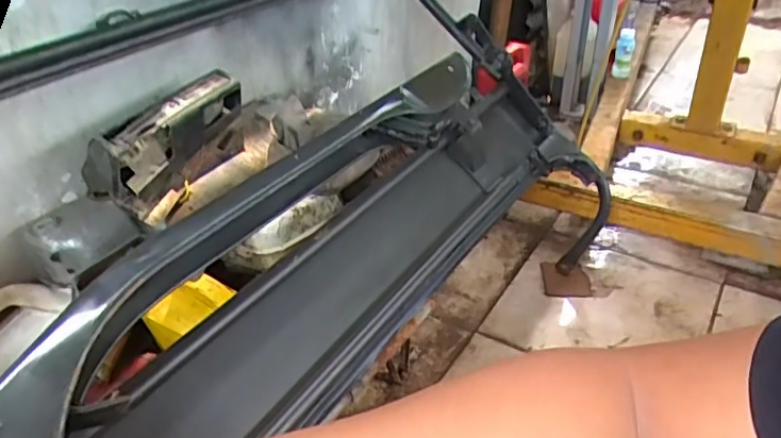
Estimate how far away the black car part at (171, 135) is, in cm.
82.0
